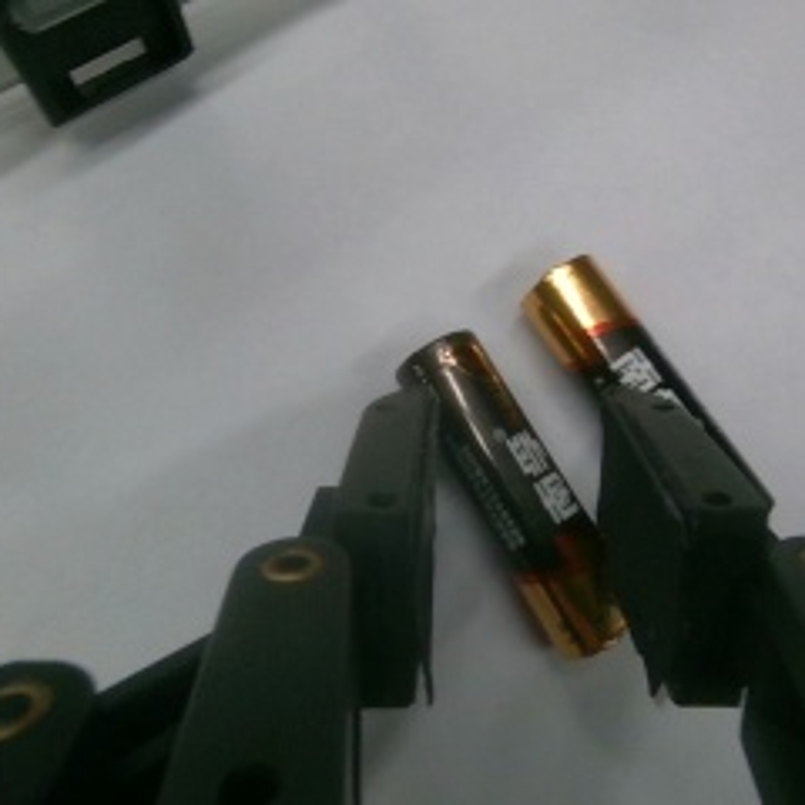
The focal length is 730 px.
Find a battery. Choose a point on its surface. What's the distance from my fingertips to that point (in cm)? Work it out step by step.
Where the fingertips would meet: at (508, 450), depth ≈ 11.4 cm
Battery: at (541, 528), depth ≈ 10.4 cm
Ahead = object depth − fingertip depth = 10.4 − 11.4 = -1.0 cm
Right of the fingertips ≈ 0.4 cm
Down from the fingertips ≈ 1.1 cm
Distance = √(ahead² + right² + down²) = √((-1.0)² + 0.4² + 1.1²) = 1.5 cm
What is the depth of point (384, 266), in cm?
12.6
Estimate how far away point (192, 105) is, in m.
0.13
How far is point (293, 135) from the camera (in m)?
0.13
